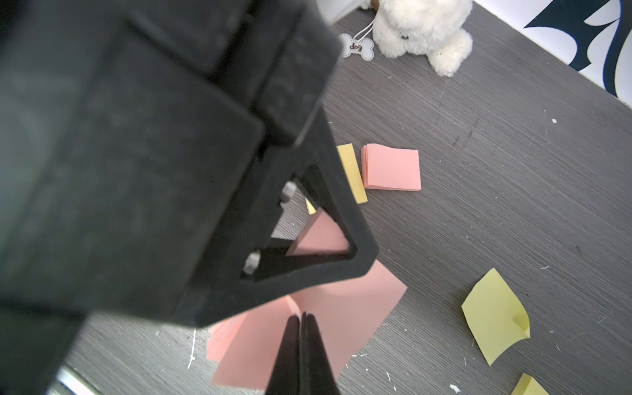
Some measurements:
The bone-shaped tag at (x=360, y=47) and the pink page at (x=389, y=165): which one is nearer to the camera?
pink page

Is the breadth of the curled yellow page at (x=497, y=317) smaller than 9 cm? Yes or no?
yes

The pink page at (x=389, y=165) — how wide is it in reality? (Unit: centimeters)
5.1

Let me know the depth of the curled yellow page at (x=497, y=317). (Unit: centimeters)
26.4

